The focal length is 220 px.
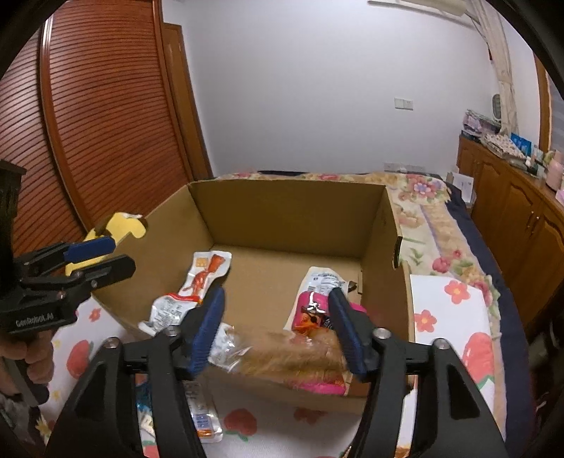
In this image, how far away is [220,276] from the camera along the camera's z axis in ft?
1.01

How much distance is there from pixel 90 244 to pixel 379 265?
29.9cm

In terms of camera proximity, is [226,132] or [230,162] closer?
[226,132]

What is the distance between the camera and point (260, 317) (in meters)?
0.26

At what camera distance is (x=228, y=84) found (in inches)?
65.17

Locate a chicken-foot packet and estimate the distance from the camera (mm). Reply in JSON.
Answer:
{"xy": [204, 275], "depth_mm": 310}

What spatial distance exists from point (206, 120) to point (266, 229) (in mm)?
2108

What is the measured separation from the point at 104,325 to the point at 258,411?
285 millimetres

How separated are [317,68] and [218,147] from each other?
1.28 m

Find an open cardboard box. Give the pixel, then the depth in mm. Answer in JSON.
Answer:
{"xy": [289, 211], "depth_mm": 306}

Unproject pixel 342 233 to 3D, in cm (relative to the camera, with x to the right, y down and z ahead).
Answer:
(9.4, 0.0, 29.9)

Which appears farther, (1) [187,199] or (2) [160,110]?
(2) [160,110]

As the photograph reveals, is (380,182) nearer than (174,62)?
Yes

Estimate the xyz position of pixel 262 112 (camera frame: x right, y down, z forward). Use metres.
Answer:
(-0.134, -1.119, 1.773)

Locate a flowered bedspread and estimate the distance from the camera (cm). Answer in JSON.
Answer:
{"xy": [423, 211], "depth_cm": 83.1}

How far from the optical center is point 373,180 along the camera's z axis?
1.08 m

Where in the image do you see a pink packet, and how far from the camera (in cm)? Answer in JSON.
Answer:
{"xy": [314, 310], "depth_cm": 21.3}

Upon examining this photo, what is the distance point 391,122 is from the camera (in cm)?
150.1

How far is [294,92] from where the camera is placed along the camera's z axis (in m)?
1.59

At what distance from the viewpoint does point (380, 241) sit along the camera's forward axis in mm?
222

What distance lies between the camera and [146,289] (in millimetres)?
254
